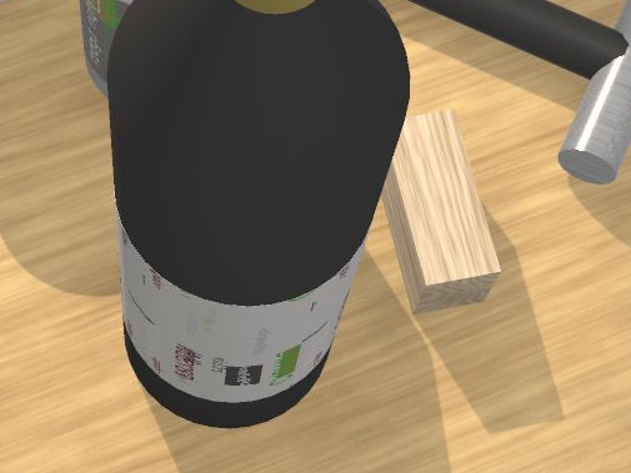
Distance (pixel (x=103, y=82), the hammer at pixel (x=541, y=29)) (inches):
7.7
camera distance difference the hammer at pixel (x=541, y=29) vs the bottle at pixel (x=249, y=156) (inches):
11.2
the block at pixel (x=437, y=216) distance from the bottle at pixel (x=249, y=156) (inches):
9.5
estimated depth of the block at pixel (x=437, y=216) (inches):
26.4
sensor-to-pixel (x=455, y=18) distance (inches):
28.9
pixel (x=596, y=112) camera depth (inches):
27.9
